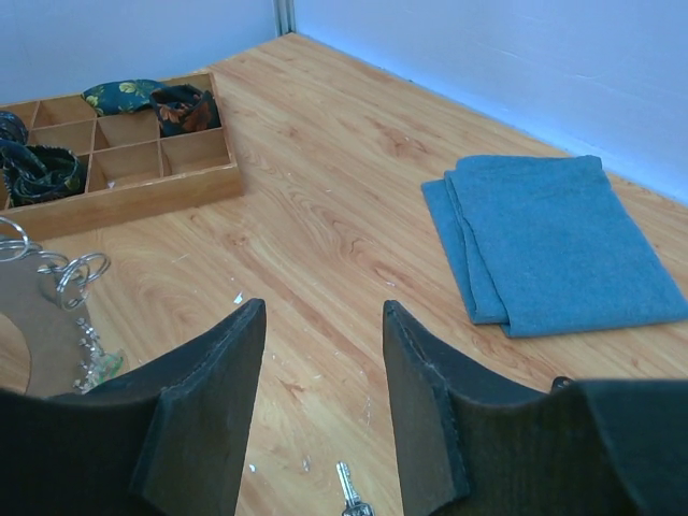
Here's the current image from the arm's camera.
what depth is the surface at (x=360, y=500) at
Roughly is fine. 31 centimeters
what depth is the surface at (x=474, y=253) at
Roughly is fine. 45 centimeters
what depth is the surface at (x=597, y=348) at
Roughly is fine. 39 centimeters
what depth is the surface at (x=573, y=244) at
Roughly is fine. 45 centimeters
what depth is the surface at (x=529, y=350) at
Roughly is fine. 39 centimeters
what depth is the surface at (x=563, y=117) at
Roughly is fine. 60 centimeters
